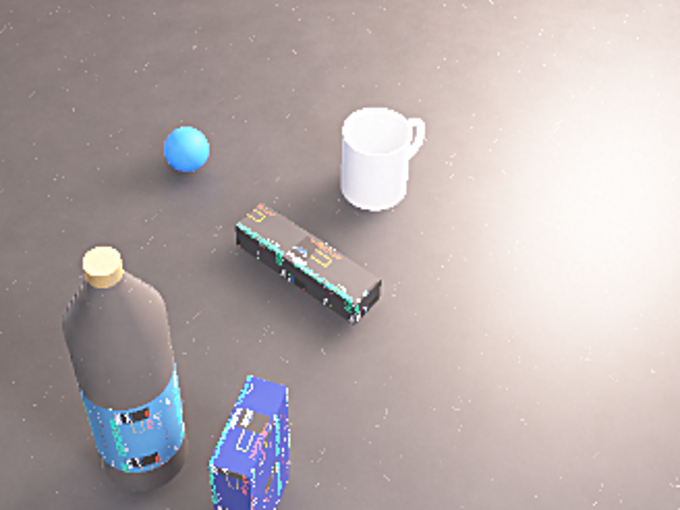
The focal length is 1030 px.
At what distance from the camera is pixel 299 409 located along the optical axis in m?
1.103

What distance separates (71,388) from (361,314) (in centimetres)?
32.6

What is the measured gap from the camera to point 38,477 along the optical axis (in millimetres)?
1047

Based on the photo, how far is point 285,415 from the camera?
3.100 ft

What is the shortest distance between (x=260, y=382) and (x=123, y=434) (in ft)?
0.457

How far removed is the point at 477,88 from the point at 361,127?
239 millimetres

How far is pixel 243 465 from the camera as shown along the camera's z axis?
873 millimetres

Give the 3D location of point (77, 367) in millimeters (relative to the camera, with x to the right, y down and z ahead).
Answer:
(-224, 96, 889)

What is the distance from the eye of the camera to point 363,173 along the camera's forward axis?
1.232 meters

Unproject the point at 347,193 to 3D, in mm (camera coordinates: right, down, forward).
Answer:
(9, -76, 1282)

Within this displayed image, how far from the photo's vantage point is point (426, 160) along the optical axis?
4.385 ft

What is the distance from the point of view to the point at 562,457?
3.535 feet

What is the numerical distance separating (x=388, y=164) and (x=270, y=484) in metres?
0.425

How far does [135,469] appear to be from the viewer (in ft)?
3.298

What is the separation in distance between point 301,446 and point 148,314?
28.3 cm

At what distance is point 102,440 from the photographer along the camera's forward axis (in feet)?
3.206

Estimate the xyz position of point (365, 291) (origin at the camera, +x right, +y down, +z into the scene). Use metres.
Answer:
(0.029, 0.040, 1.155)
